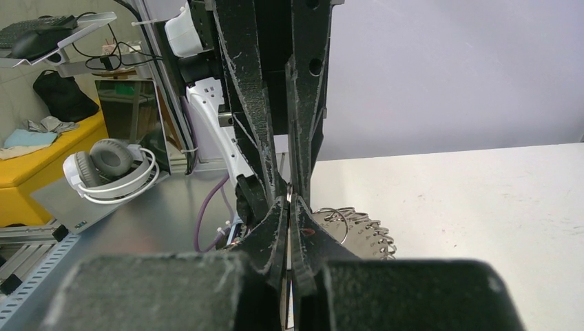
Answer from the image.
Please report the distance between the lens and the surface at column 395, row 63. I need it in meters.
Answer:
0.686 m
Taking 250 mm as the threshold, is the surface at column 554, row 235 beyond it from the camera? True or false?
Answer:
true
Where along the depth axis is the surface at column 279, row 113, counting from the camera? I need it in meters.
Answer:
0.177 m
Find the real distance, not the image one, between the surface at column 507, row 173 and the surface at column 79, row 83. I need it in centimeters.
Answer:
297.2 cm
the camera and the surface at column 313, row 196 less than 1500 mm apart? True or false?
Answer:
true
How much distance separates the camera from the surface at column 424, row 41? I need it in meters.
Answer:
0.658 m
